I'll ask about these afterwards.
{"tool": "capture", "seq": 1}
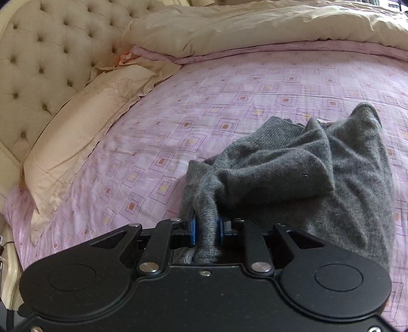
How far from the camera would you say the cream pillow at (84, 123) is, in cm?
46.9cm
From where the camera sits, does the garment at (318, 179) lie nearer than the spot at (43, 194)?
Yes
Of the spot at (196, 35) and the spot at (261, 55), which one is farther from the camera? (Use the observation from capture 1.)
The spot at (196, 35)
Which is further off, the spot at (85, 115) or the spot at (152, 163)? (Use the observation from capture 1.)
The spot at (85, 115)
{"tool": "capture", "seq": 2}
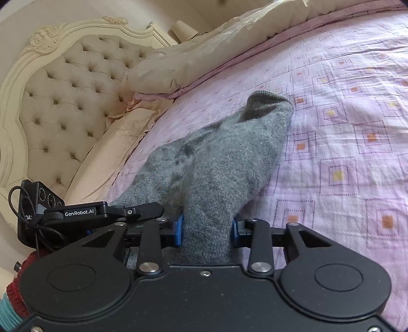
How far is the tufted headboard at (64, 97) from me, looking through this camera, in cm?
80.3cm
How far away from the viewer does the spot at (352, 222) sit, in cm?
10.3cm
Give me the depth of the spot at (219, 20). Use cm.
182.7cm
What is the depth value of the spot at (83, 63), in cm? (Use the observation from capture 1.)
66.8cm
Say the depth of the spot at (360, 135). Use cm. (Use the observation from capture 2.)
13.6cm
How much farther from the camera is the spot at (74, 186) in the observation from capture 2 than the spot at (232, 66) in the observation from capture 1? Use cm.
20.2cm
